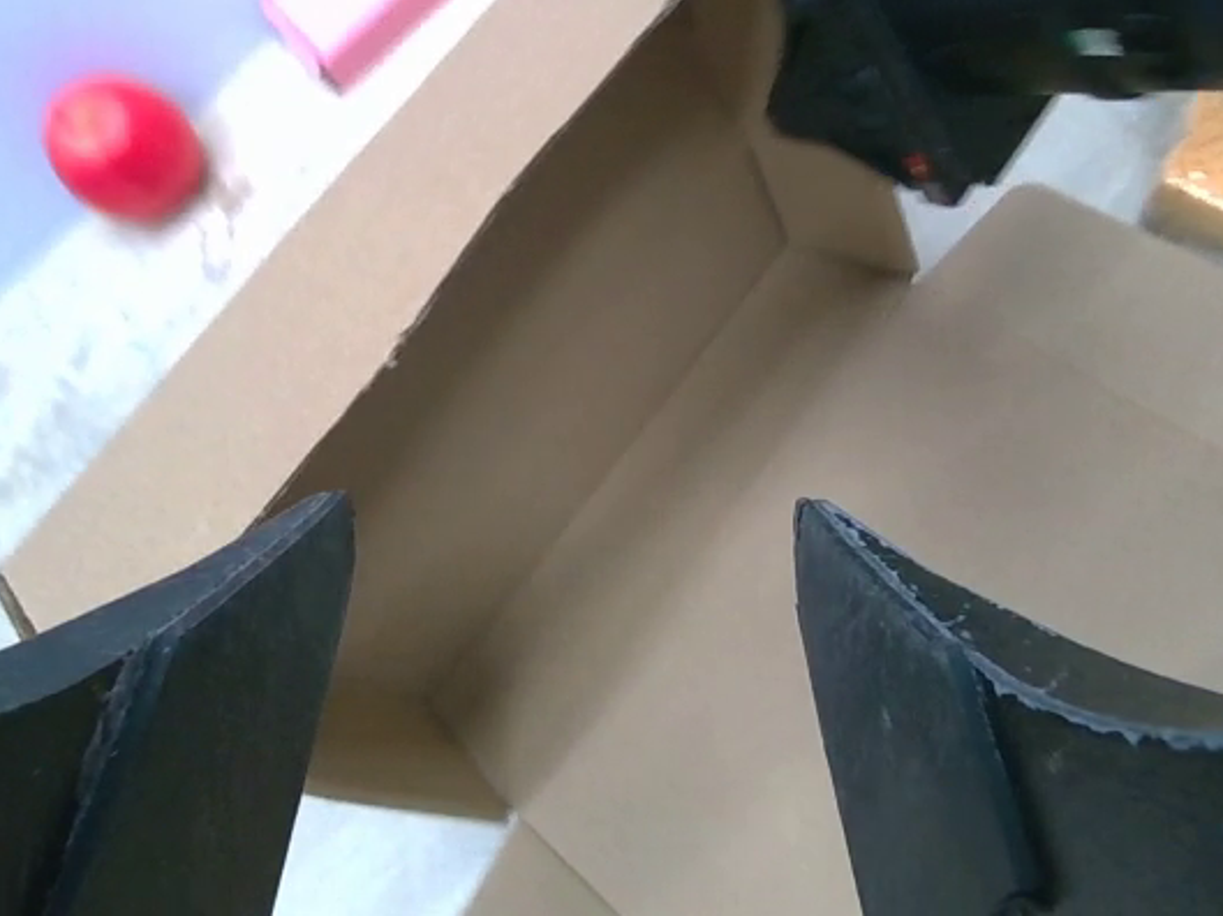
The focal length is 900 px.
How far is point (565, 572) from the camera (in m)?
0.371
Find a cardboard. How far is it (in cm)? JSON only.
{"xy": [588, 324], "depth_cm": 33.6}
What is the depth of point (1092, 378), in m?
0.333
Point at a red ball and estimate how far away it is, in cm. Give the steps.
Pixel: (125, 151)
Edge pixels: (95, 207), (152, 91)
Span in pixels = √((152 - 95)² + (207 - 91)²) = 129 px
Actual span ≈ 7.2 cm
Distance from the camera = focal length × actual span / span in pixels = 900 × 7.2 / 129 = 50.2 cm
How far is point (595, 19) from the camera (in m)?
0.229
